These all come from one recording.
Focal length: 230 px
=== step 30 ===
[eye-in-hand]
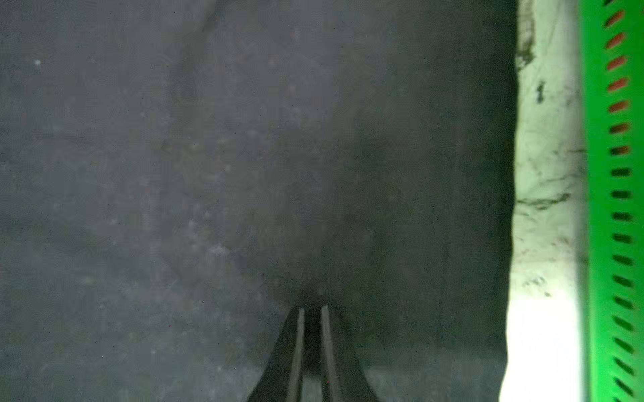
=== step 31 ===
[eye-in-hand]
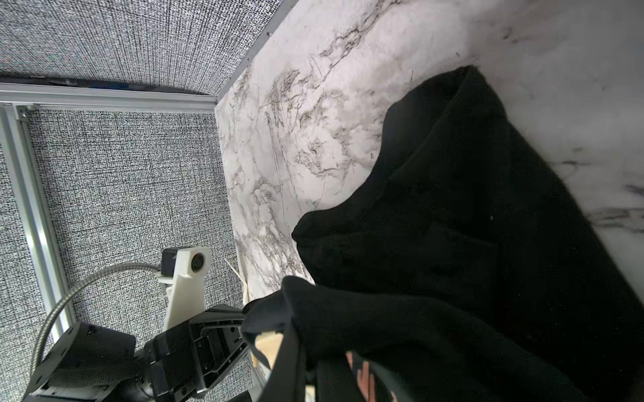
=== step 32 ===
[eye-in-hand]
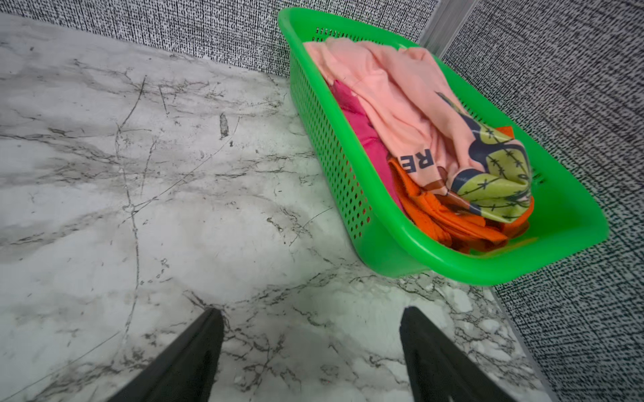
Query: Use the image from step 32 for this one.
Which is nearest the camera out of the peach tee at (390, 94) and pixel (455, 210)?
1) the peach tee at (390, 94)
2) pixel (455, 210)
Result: 2)
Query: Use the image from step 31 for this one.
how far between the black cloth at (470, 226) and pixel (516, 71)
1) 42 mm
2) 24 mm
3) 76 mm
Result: 3)
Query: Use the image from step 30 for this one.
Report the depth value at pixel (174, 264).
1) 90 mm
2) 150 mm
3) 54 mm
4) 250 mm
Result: 1)
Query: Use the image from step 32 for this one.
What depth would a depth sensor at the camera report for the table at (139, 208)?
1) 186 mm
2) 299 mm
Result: 1)
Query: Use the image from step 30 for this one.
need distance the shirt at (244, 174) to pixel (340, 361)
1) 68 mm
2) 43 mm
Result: 1)
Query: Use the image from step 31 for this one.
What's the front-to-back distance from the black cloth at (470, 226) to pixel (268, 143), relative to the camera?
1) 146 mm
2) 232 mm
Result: 2)
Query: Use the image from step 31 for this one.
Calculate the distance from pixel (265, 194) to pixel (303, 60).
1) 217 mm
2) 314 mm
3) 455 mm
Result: 1)
